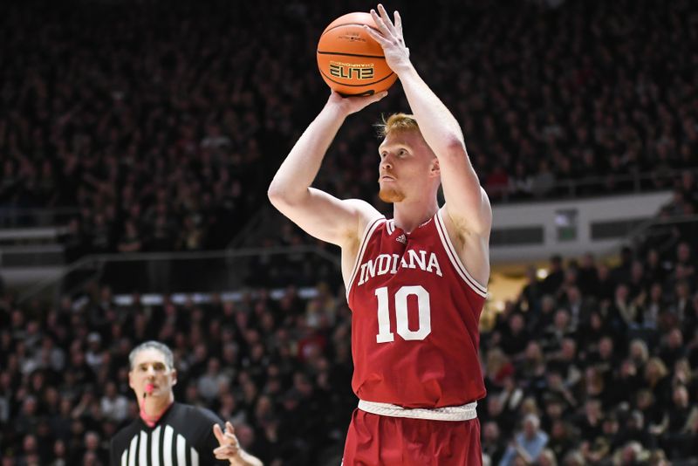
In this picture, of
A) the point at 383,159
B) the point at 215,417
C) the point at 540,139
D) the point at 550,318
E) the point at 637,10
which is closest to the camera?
the point at 383,159

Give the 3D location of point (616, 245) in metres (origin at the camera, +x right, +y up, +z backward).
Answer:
(4.08, -0.19, -31.55)

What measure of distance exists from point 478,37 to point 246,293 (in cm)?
1462

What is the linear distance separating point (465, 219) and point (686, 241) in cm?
1785

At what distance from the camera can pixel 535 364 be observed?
74.6 ft

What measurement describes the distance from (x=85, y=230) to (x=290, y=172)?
1024 inches

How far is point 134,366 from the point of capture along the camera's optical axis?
11848 mm

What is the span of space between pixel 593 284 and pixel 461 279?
17.2 meters

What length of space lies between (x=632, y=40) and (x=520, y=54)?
7.19 feet

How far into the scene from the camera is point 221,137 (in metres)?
38.7

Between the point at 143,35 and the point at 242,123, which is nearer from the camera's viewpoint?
the point at 242,123

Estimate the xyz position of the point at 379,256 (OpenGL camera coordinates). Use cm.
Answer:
(12, -9, -802)

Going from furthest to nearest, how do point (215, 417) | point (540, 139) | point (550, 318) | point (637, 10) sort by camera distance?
point (637, 10), point (540, 139), point (550, 318), point (215, 417)

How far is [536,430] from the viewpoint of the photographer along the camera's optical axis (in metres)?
20.5

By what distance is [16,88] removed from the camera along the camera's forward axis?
42342 mm

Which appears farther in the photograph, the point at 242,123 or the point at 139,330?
the point at 242,123

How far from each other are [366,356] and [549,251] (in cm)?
2522

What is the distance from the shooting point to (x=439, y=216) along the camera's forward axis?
7.98 meters

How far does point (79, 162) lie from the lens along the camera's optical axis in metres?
37.0

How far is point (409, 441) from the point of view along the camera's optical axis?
762cm

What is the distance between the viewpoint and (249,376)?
2501 centimetres

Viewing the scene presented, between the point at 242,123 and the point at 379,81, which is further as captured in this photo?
the point at 242,123

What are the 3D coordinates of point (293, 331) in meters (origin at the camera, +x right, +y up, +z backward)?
(-0.72, -1.28, -26.95)
